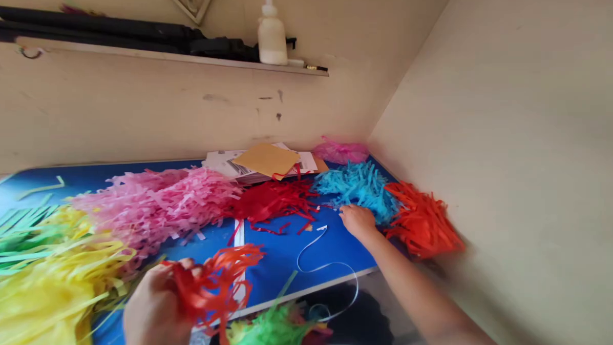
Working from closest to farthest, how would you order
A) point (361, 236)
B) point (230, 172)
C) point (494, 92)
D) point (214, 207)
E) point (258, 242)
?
point (361, 236), point (258, 242), point (214, 207), point (230, 172), point (494, 92)

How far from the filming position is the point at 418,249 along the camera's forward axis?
16.19 inches

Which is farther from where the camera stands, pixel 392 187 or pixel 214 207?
pixel 392 187

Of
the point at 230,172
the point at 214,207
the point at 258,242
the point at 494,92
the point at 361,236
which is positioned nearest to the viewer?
the point at 361,236

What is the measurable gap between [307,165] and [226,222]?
1.131ft

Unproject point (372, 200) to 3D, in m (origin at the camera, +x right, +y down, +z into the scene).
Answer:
(0.210, 0.115, 0.503)

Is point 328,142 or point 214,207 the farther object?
point 328,142

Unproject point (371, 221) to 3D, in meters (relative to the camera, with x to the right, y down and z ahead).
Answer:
(0.164, 0.163, 0.400)

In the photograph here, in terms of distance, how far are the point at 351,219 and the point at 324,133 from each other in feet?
1.567

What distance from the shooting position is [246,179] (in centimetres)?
51.4

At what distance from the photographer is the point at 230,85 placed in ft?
1.430

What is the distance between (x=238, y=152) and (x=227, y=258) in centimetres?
48.6

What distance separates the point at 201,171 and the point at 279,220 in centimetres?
27.7

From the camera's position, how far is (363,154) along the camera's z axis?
2.277 feet

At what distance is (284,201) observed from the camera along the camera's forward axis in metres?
0.490

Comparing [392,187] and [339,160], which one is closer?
[392,187]

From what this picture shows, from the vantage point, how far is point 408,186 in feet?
1.846

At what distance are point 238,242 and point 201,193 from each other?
0.188 meters

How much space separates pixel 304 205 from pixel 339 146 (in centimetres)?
33.4

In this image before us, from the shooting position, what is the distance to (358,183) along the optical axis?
1.722ft

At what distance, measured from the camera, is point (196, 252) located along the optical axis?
1.279ft

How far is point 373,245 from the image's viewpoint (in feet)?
1.173

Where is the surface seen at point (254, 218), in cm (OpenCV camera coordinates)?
(-14.0, 16.5, 45.9)
